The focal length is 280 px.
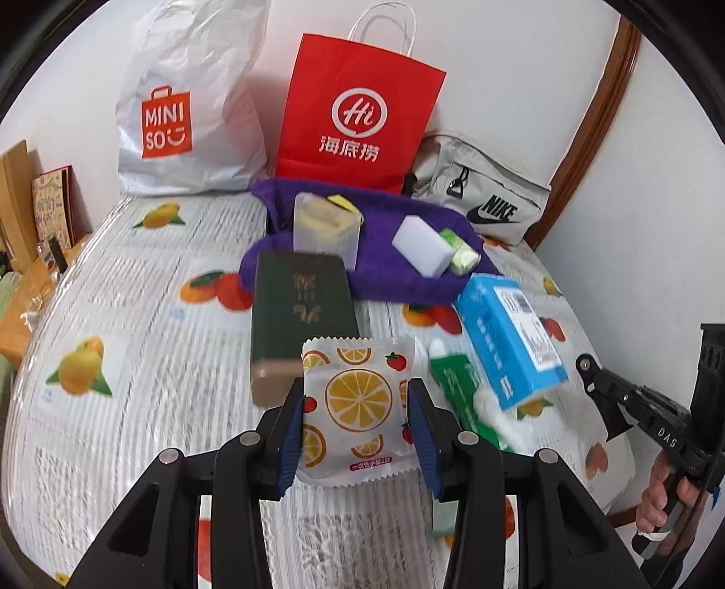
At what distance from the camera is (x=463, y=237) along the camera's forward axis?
437 millimetres

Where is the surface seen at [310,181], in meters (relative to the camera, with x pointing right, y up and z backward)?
(-0.072, 0.203, -0.386)

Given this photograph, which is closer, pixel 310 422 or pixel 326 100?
pixel 310 422

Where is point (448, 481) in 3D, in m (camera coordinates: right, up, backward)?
(0.026, -0.047, -0.065)

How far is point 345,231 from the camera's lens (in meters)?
0.329

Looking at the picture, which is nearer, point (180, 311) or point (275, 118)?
point (180, 311)

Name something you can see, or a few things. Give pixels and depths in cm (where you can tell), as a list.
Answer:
- clear tub (326, 229)
- green packet (458, 390): 24.7 cm
- dark green box (299, 313): 19.6 cm
- blue box (512, 340): 25.9 cm
- tablecloth (136, 363): 18.4 cm
- green-white pack (462, 254): 38.7 cm

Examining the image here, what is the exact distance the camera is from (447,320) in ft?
1.085

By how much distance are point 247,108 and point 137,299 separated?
0.293 metres

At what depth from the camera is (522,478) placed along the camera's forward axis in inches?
2.46

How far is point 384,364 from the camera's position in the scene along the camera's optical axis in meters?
0.128

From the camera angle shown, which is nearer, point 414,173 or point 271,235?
point 271,235

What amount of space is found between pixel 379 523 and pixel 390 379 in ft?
0.448

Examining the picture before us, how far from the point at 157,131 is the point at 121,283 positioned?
207mm

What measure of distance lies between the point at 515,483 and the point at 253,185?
16.41 inches

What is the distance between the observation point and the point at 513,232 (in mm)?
533

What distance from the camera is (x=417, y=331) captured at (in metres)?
0.305

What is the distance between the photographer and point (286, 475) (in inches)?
2.96
